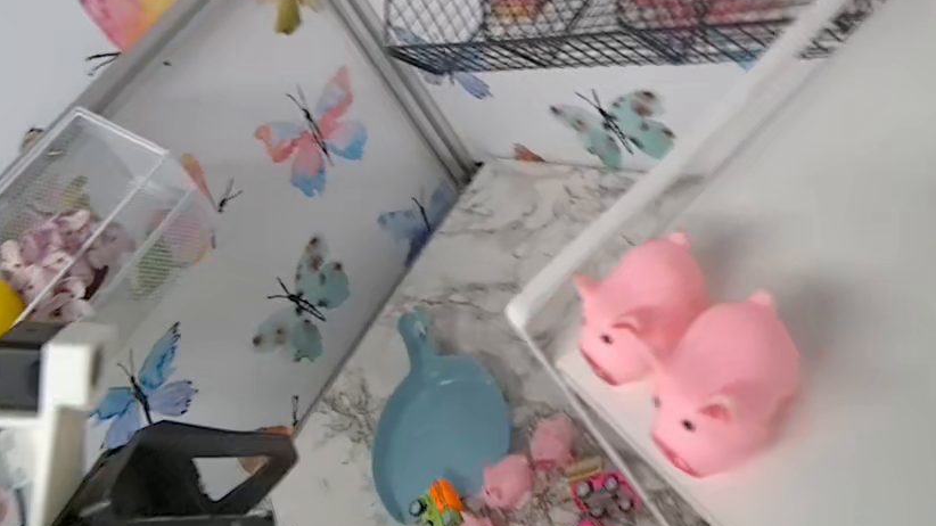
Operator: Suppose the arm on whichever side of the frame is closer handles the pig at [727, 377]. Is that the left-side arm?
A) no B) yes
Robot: A
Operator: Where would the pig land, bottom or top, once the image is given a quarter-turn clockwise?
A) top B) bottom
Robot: B
